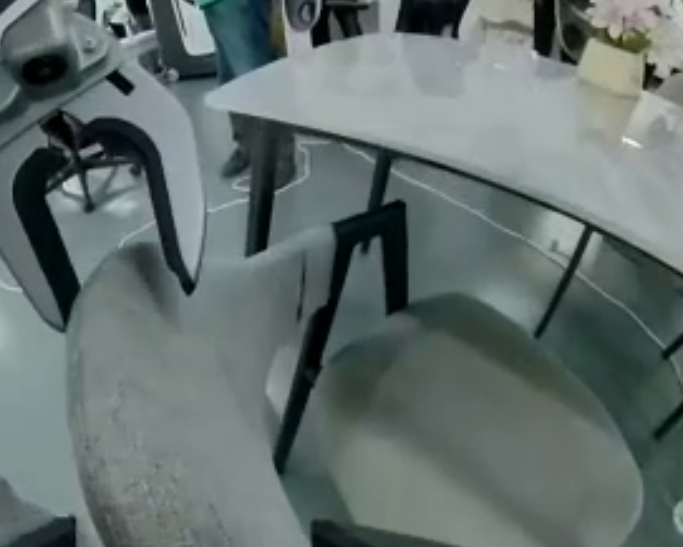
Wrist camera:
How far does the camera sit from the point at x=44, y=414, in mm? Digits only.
941
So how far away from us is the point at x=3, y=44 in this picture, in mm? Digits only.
99
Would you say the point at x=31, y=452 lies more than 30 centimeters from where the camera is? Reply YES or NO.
YES.
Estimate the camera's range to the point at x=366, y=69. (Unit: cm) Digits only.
62.7
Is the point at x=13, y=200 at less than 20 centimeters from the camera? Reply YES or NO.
YES.
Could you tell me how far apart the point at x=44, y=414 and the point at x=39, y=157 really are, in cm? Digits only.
127.1
